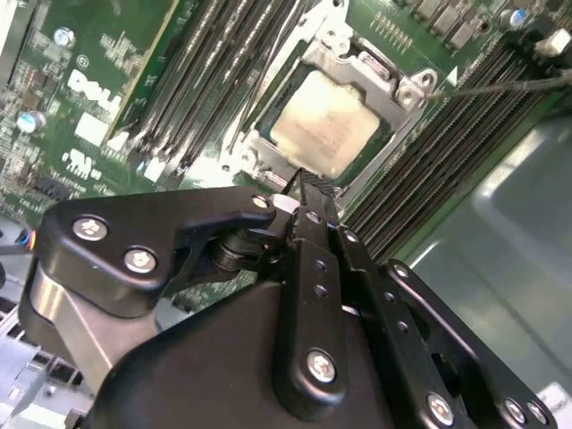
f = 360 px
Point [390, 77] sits 7 inches from the camera.
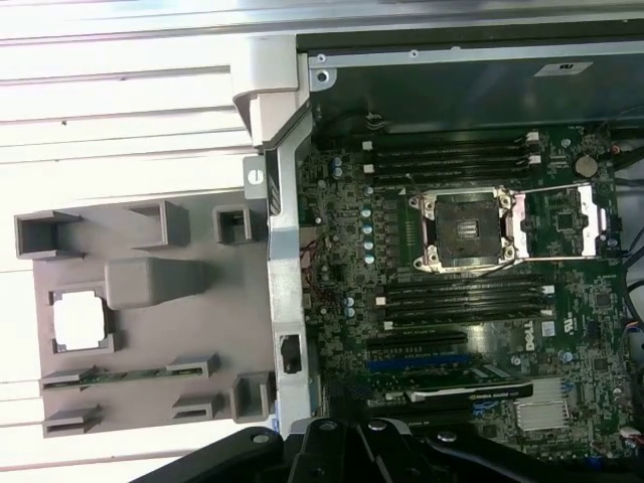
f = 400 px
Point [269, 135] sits 8 inches from the camera.
